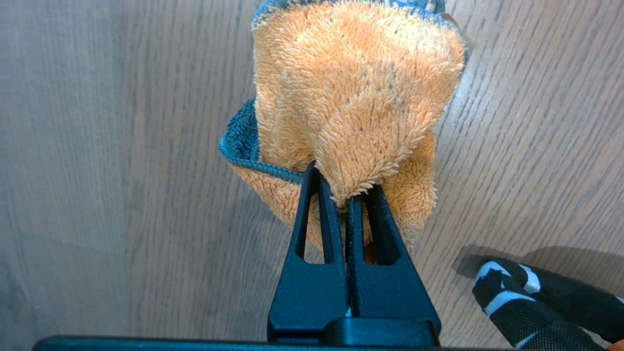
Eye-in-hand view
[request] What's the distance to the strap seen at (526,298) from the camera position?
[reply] 21.8 centimetres
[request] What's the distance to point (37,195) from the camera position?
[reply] 31.9 centimetres
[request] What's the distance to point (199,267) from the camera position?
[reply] 32.1 centimetres
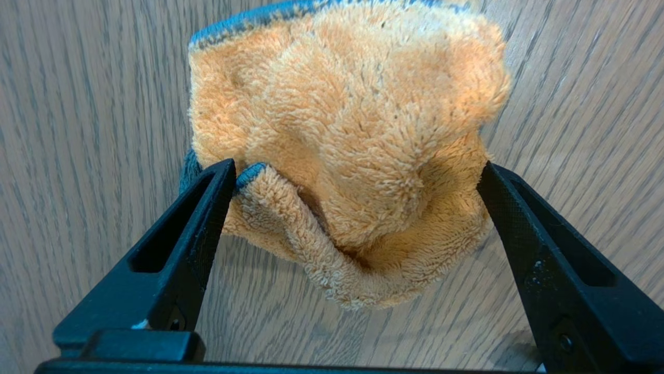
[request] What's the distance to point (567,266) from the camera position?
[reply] 7.4 centimetres
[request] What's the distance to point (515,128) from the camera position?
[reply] 12.5 centimetres
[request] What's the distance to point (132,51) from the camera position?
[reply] 12.1 centimetres
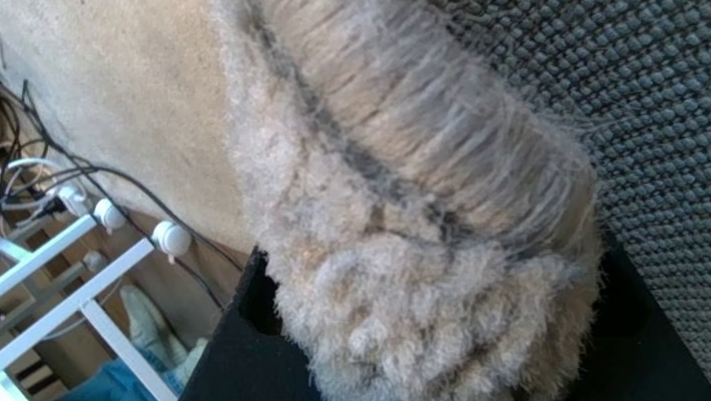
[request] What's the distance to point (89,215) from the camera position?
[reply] 101.7 centimetres
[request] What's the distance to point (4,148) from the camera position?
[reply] 130.7 centimetres
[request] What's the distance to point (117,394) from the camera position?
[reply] 124.0 centimetres
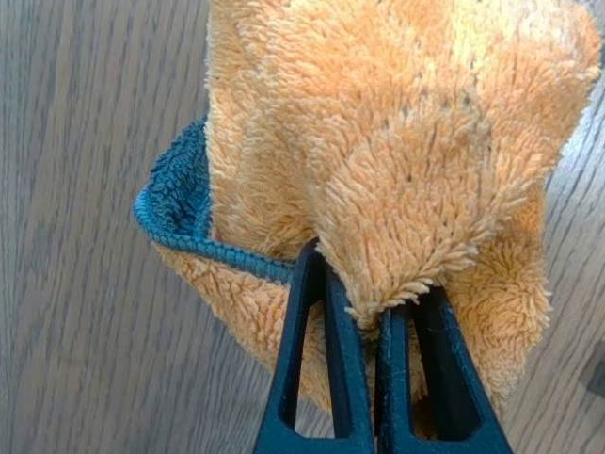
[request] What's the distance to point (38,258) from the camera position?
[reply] 34.5 centimetres
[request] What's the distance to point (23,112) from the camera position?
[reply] 32.5 centimetres
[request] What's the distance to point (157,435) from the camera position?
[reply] 36.0 centimetres
